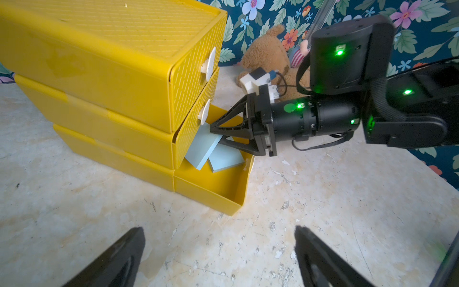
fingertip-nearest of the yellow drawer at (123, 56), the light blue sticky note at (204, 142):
The yellow drawer
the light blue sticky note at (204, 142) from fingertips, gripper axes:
3.1 cm to the left, 4.1 cm down and 20.0 cm forward
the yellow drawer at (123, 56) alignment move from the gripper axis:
8.0 cm to the left and 8.9 cm up
